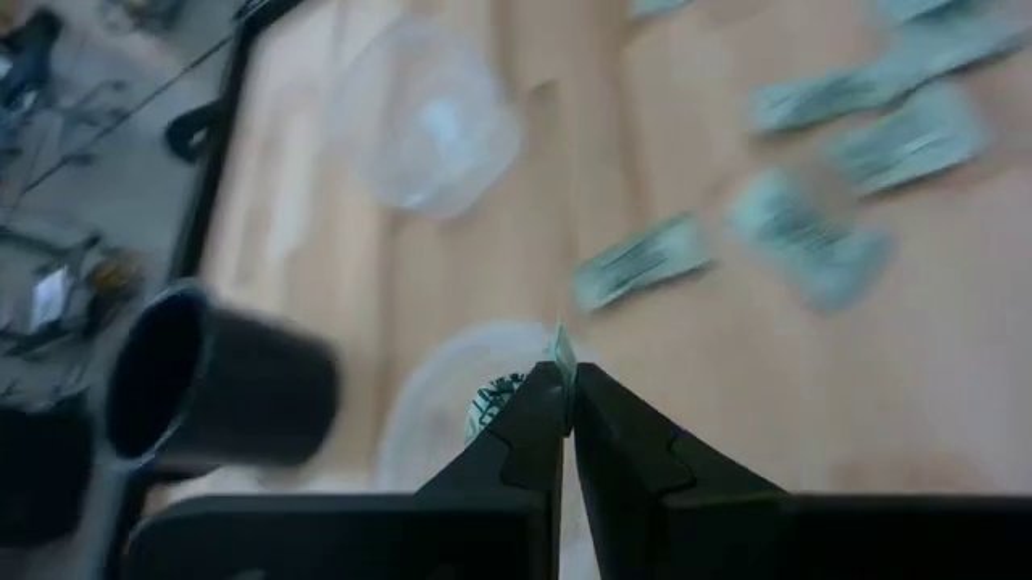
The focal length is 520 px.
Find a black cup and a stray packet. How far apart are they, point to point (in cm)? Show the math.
Black cup: at (223, 381), depth ≈ 25.2 cm
Stray packet: at (665, 252), depth ≈ 23.6 cm
Offset across the image ≈ 21.9 cm
Depth offset = 25.2 − 23.6 = 1.6 cm
Distance = √(offset across the image² + depth offset²) = √(21.9² + 1.6²) = 22.0 cm
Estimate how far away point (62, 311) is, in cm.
270.1
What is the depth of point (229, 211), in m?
0.47
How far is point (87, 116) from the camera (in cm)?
357.0
